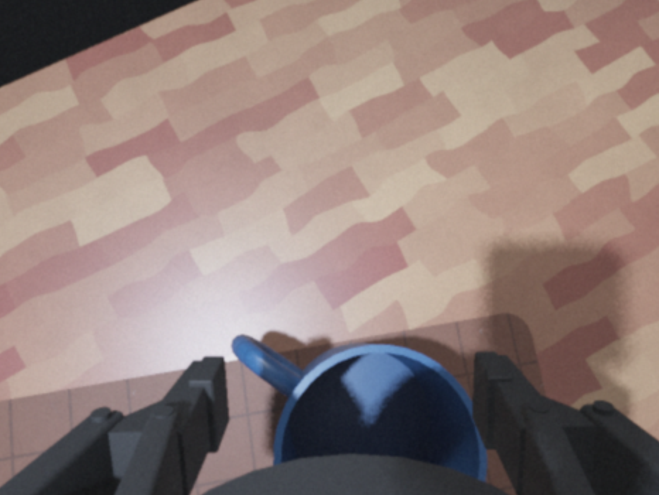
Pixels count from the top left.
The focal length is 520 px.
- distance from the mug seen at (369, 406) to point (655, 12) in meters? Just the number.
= 0.325
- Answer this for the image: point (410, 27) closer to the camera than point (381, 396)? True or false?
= false
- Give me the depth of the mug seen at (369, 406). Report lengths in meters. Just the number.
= 0.294
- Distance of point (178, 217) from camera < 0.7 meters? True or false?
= true
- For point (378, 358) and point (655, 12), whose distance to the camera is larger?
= point (655, 12)
